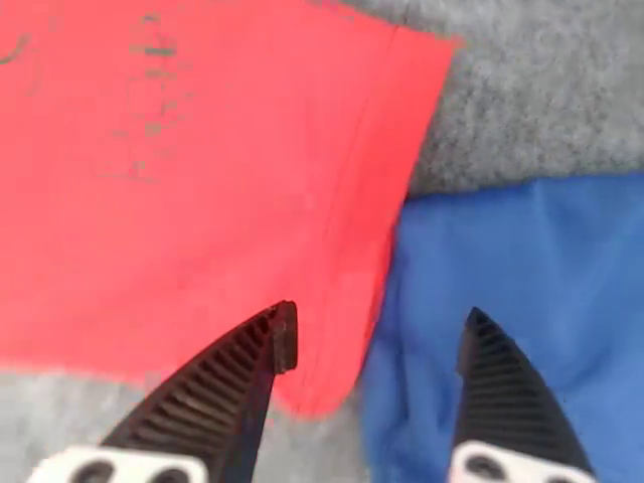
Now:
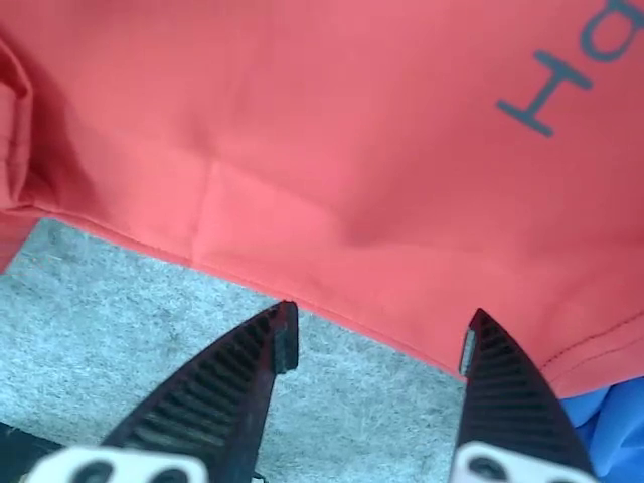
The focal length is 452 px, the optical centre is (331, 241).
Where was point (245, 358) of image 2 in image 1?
on the gripper
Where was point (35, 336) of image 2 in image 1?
out of view
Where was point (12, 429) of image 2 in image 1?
out of view
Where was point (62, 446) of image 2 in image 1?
out of view
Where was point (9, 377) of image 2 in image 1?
out of view
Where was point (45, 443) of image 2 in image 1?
out of view
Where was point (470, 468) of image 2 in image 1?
on the gripper
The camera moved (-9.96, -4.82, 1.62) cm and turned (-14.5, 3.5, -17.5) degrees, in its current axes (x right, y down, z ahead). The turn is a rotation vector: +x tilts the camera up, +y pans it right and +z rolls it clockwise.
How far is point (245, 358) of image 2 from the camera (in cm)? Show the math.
In image 1: it moves with the camera, so can't triangulate
Depth by eye ≈ 10.3 cm
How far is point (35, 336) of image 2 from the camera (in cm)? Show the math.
In image 1: out of view, so can't triangulate
Depth by eye ≈ 20.7 cm
